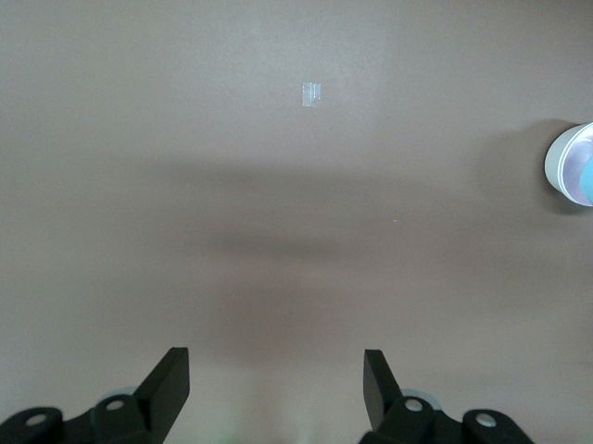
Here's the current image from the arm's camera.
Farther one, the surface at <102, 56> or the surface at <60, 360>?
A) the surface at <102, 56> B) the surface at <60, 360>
B
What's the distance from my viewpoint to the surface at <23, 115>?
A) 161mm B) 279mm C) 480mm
C
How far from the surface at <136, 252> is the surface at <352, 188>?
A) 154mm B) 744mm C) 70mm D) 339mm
D
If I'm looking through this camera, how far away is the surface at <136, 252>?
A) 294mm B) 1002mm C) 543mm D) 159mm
C
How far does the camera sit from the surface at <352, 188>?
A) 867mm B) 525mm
B
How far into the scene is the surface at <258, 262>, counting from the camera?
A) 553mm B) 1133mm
A
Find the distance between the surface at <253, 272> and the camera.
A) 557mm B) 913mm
A
